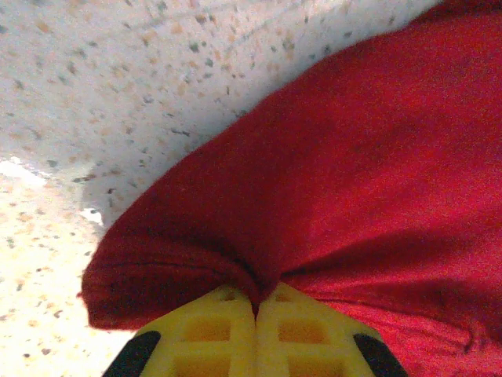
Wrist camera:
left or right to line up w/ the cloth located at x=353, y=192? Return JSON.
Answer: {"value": "right"}
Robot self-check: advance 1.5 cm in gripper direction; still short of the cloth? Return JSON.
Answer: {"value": true}
